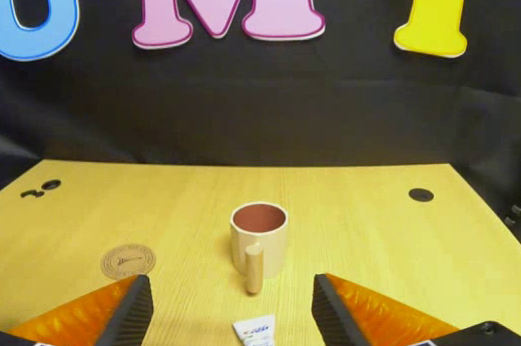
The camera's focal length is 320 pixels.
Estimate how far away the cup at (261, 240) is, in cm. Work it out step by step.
Actual size: about 6.9 cm
Endpoints: (232, 240), (286, 240)
Size in pixels = 286 - 232 = 54 px
Distance from the camera = focal length * actual size / size in pixels = 320 * 6.9 / 54 = 40.9 cm
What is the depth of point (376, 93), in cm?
59.6
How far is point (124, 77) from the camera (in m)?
0.64
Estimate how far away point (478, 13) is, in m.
0.46
